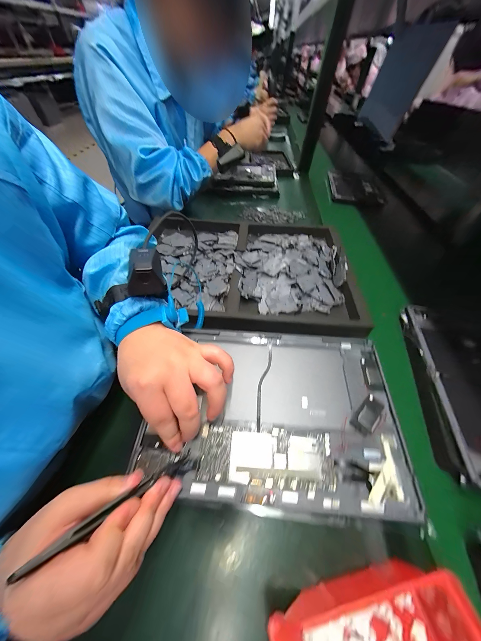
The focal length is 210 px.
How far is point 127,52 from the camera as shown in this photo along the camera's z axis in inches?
16.86

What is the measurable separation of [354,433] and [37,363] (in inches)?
11.58

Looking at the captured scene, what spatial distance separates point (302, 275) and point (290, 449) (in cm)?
28.9

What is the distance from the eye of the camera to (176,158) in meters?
0.48

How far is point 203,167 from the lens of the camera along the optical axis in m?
0.51

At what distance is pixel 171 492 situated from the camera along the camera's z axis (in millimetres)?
176

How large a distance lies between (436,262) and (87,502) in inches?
48.93

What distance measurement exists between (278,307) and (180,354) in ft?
0.70

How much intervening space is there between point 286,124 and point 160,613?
172.1 centimetres

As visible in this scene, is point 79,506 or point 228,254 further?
point 228,254

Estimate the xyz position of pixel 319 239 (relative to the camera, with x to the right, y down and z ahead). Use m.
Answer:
(0.180, -0.184, 0.482)

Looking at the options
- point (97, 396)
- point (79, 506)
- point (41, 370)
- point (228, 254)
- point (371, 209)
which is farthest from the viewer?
point (371, 209)

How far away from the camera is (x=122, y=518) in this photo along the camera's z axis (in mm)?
146

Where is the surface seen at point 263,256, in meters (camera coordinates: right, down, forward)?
(0.045, -0.126, 0.422)

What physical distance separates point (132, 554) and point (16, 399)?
0.14m

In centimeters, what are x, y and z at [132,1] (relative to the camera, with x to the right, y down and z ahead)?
(-21.7, -63.9, 42.7)

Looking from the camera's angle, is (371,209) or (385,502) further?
(371,209)

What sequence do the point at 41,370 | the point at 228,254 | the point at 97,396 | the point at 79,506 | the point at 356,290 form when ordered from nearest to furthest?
the point at 79,506 < the point at 41,370 < the point at 97,396 < the point at 356,290 < the point at 228,254

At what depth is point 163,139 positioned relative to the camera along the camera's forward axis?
481mm

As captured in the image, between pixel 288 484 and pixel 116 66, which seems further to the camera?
pixel 116 66

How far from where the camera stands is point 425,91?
123.3cm

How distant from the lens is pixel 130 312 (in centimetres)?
21.5

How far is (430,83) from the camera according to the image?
115.9 centimetres
